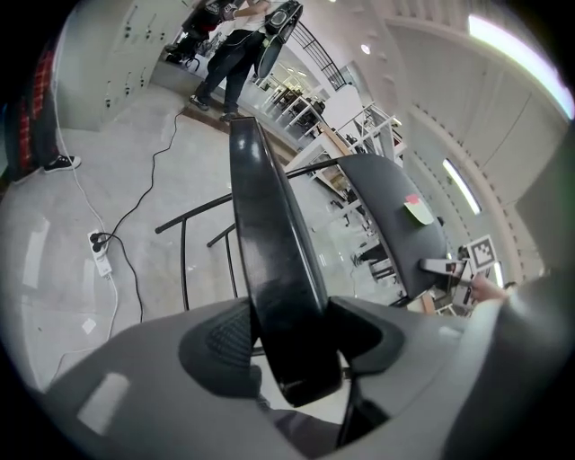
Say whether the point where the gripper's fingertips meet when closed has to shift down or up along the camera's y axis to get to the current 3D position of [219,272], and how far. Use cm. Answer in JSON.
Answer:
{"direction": "down", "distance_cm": 16.3}

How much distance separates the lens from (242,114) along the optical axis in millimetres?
1335

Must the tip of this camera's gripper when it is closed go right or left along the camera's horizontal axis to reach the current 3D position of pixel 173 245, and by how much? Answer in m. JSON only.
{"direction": "left", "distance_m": 0.551}

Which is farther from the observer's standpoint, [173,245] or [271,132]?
[271,132]

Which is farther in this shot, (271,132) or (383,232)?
(271,132)

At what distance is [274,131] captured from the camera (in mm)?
1827

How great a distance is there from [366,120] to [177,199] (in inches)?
119.57

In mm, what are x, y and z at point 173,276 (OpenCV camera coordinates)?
(-498, 197, 454)

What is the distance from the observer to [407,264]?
25.9 cm

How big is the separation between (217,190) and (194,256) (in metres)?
0.499

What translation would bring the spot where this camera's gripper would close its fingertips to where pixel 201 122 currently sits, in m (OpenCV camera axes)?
(-0.934, -1.171, 0.924)

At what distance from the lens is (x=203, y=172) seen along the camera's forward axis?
2.728 ft

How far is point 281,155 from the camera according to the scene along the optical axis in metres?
1.932

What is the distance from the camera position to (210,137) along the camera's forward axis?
1044 mm

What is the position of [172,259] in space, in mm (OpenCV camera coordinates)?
(-527, 130, 481)

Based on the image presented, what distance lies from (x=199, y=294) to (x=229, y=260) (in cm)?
21.1

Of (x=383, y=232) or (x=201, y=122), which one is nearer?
(x=383, y=232)

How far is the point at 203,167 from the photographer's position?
85.0cm

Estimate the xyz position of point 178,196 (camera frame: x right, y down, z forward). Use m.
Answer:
(-0.640, -0.192, 0.630)

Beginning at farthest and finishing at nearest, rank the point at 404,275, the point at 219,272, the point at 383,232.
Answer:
the point at 219,272
the point at 383,232
the point at 404,275

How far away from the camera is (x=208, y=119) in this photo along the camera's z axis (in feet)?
3.420

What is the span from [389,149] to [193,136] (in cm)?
358.1

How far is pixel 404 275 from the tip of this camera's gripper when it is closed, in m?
0.305

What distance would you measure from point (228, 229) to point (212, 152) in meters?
0.856

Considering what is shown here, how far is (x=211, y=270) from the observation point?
0.598 metres

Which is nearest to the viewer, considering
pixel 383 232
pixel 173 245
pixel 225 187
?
pixel 383 232

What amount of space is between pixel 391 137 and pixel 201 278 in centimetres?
337.5
